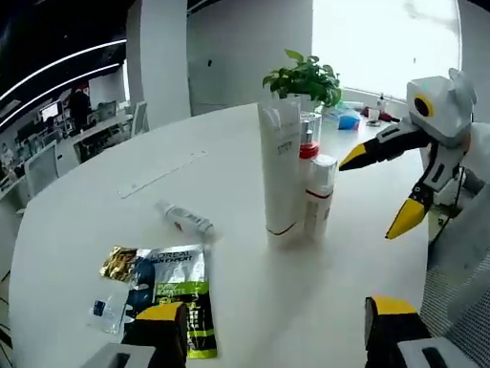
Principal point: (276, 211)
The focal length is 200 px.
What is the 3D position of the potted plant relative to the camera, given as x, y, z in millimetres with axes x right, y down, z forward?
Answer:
(171, -579, 783)
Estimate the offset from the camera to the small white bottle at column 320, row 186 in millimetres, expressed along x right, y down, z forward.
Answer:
(52, -25, 225)
